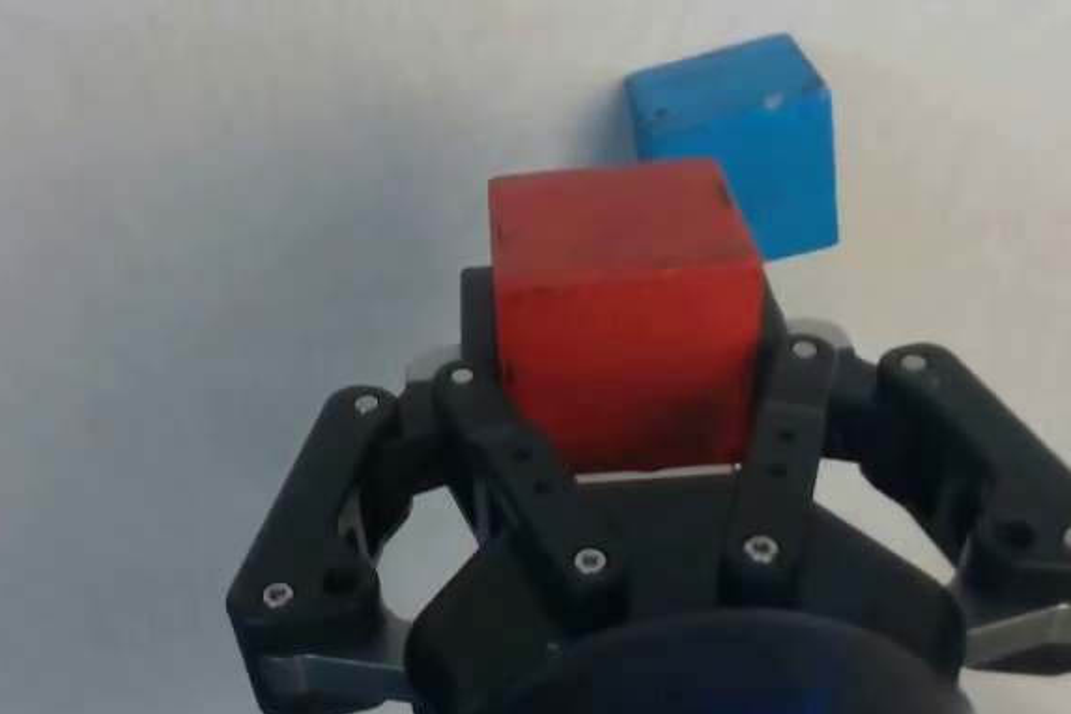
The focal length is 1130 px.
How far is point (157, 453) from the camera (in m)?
0.439
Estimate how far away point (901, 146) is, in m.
0.372
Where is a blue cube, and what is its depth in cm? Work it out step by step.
Position in the image: (748, 103)
Opposite edges: (716, 52), (767, 259)
Apparent span = sqrt((767 - 716)^2 + (259 - 52)^2) = 213 px
Actual span ≈ 6.4 cm
Depth = focal length * actual span / apparent span = 1130 * 6.4 / 213 = 34.0 cm
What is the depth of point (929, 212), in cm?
38.7
